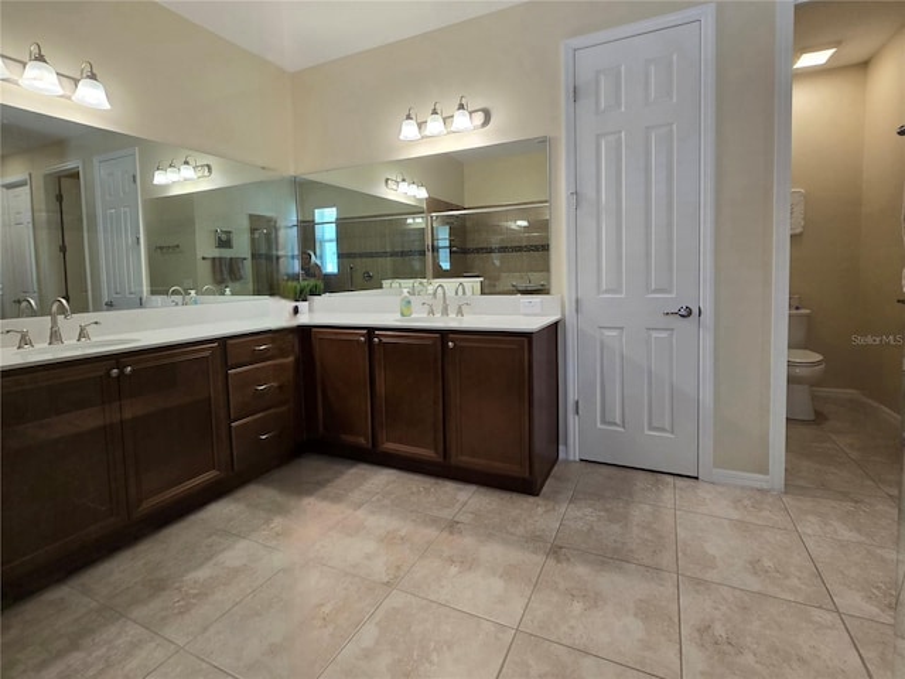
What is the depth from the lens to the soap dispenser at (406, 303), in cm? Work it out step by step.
Edge pixels: (406, 289), (406, 317)
Physical size parallel to the image plane ≈ 17.0 cm
Apparent size = 317 - 289 = 28 px
Focal length ≈ 450 px
Distance from the camera = focal length · physical size / apparent size = 450 · 17.0 / 28 = 273.2 cm
